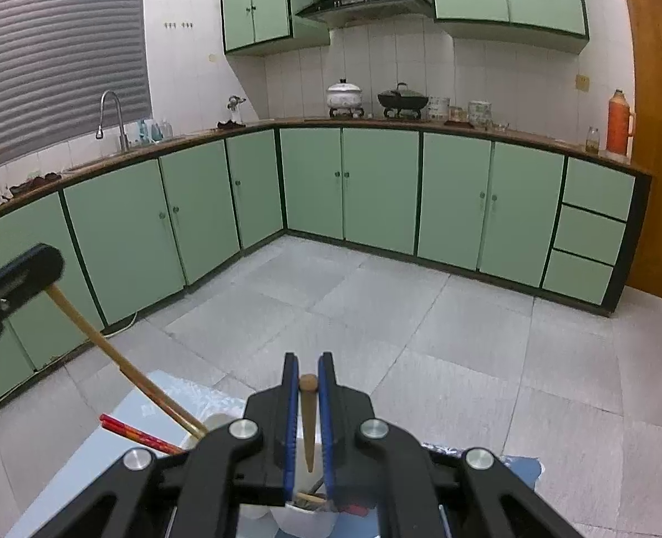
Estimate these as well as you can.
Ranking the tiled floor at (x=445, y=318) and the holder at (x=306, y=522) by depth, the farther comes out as the tiled floor.
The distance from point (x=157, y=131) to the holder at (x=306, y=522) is 2.2 m.
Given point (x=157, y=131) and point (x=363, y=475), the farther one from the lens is point (x=157, y=131).
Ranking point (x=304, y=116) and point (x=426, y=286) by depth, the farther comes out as point (x=304, y=116).
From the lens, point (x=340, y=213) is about 2.1 m away.
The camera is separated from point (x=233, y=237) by 2.0 m.
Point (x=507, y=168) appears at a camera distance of 1.4 m.
